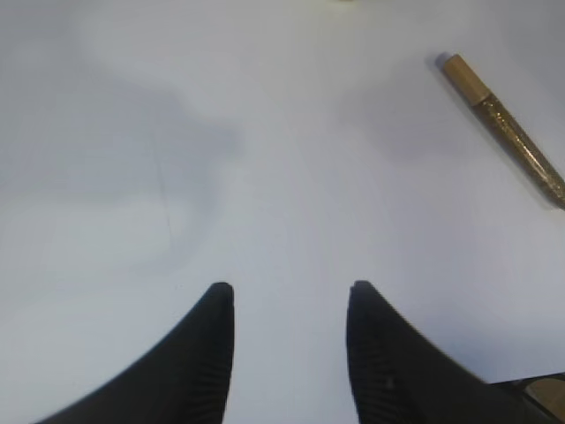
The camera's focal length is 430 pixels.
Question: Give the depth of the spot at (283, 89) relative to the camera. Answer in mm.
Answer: The depth is 256 millimeters.

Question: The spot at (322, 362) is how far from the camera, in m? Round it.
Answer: Depth: 0.27 meters.

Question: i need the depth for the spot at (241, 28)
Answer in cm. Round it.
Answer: Roughly 25 centimeters.

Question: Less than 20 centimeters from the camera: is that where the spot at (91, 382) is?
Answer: no

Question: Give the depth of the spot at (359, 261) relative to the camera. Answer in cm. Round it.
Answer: Somewhere near 27 centimeters.

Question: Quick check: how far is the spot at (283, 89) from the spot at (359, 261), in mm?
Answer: Around 114 millimeters, point to point.

